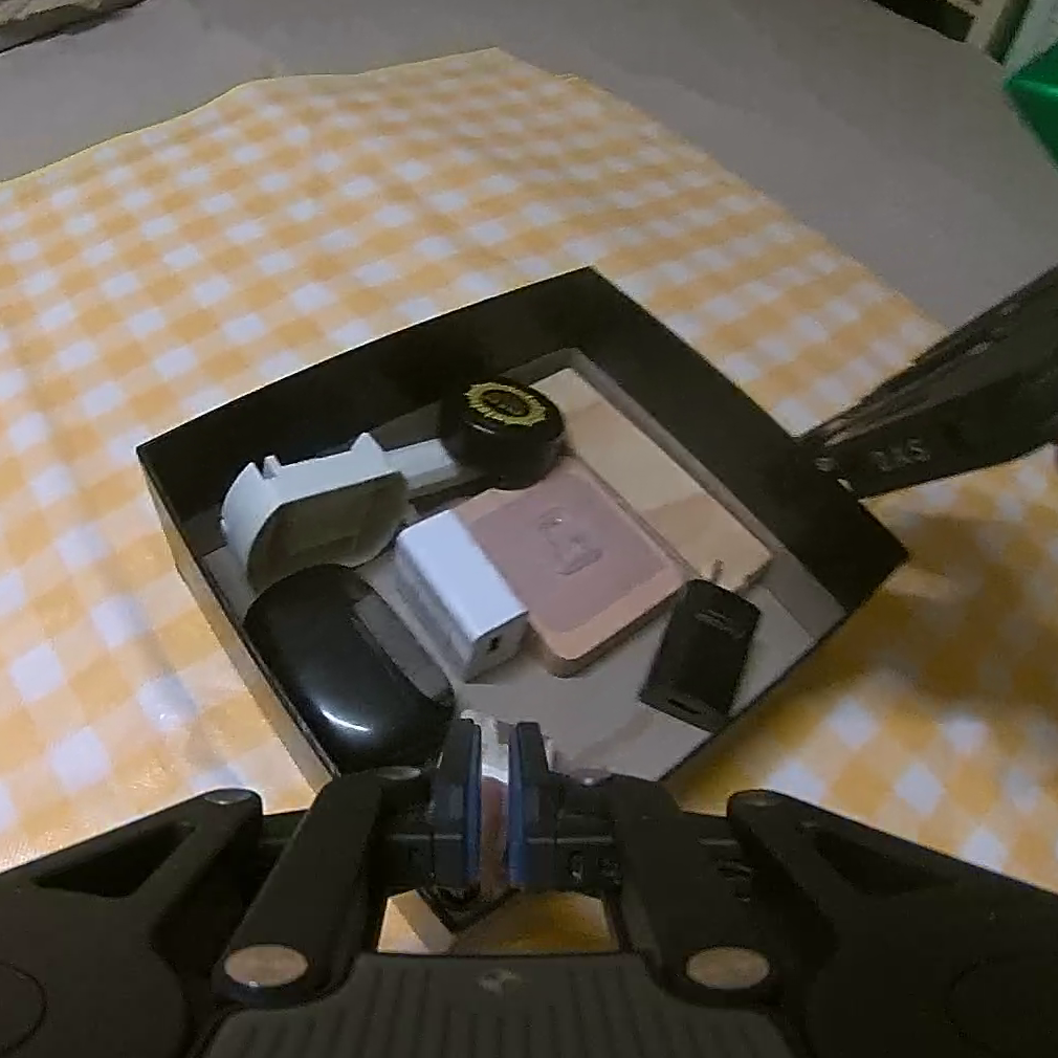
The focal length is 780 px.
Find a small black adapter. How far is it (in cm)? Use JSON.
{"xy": [703, 653], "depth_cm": 25.7}
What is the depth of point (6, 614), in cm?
25.5
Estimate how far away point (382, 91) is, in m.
0.517
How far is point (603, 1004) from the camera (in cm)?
5.7
